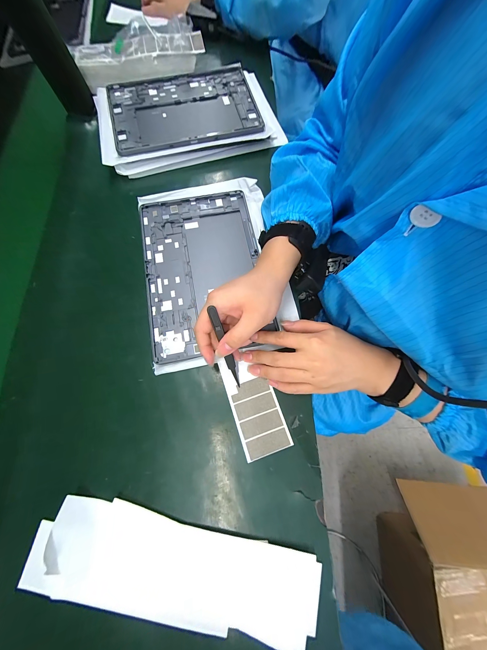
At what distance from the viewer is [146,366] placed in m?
0.293

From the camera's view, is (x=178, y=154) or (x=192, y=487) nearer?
(x=192, y=487)

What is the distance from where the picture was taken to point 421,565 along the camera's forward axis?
0.672m

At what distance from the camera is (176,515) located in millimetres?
245

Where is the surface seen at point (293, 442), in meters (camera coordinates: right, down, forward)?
(0.059, 0.138, 0.264)

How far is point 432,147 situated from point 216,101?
427 millimetres

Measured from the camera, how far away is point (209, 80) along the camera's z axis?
1.396 feet

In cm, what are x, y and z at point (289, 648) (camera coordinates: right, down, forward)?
(4.3, 30.4, 21.1)

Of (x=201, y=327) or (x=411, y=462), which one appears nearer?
(x=201, y=327)

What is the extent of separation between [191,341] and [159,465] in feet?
0.487

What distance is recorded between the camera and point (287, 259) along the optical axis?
26.6 cm

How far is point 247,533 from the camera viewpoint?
0.240 metres

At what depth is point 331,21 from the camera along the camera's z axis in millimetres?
484

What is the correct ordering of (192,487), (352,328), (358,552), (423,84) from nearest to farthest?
(423,84) → (192,487) → (352,328) → (358,552)

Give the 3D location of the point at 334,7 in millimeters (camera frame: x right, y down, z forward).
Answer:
(190, -658, 464)

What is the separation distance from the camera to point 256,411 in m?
0.276

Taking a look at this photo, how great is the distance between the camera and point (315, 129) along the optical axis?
0.289m

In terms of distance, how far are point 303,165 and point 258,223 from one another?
11.1 centimetres

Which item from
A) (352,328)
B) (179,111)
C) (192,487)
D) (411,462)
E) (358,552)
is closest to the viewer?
(192,487)

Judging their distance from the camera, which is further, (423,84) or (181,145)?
(181,145)

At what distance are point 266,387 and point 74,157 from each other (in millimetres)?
515

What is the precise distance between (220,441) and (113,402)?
143 millimetres

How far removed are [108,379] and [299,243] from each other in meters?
0.294
